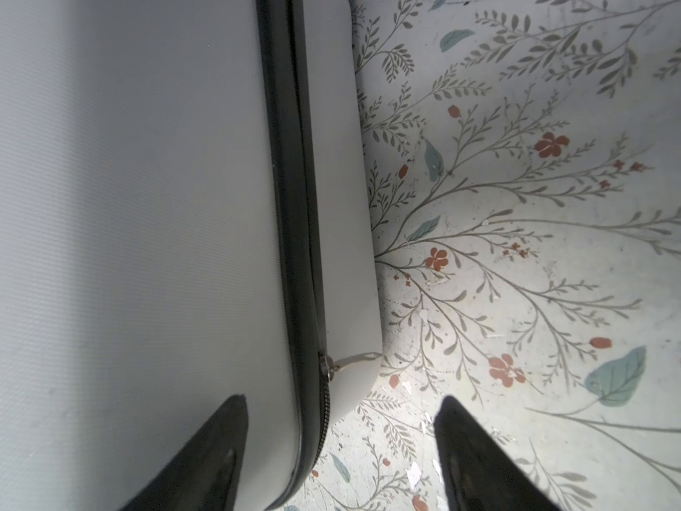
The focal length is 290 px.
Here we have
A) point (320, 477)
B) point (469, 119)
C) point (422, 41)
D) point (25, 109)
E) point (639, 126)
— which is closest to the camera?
point (25, 109)

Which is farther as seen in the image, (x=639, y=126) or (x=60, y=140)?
(x=639, y=126)

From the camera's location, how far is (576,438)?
0.507 feet

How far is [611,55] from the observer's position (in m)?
0.146

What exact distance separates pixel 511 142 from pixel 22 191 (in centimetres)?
21.6

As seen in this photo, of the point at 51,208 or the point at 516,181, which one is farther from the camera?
the point at 516,181

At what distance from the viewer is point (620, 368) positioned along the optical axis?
144 mm

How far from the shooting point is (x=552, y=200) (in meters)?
0.161

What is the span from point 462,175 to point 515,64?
6.8cm

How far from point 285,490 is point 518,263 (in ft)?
0.552

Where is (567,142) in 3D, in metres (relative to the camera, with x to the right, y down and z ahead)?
(0.126, -0.059, 0.157)

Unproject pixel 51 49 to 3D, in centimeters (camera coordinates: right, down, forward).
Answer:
(-7.3, -4.9, 7.1)

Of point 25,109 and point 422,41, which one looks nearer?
point 25,109

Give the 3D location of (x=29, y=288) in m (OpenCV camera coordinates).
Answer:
(-0.077, 0.008, 0.071)

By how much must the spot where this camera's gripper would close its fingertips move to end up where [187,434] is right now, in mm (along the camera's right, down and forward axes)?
(-50, 7, 0)

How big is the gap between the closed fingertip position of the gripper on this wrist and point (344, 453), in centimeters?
19.3

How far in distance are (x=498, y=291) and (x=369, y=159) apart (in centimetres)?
13.7

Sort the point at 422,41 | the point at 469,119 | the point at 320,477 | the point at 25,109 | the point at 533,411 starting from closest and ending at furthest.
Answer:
the point at 25,109 → the point at 533,411 → the point at 469,119 → the point at 422,41 → the point at 320,477

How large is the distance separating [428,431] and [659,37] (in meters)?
0.244

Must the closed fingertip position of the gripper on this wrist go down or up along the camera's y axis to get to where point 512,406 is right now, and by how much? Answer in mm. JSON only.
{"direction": "down", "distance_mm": 36}

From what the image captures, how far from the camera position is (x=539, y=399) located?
0.165 metres

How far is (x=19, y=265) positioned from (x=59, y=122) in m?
0.035

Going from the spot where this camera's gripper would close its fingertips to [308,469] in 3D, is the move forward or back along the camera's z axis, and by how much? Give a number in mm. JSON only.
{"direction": "forward", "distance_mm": 49}

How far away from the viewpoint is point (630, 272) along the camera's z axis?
141mm

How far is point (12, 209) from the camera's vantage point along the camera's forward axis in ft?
0.227

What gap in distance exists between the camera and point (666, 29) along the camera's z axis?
13.4 centimetres

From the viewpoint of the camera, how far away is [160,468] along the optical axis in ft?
0.289
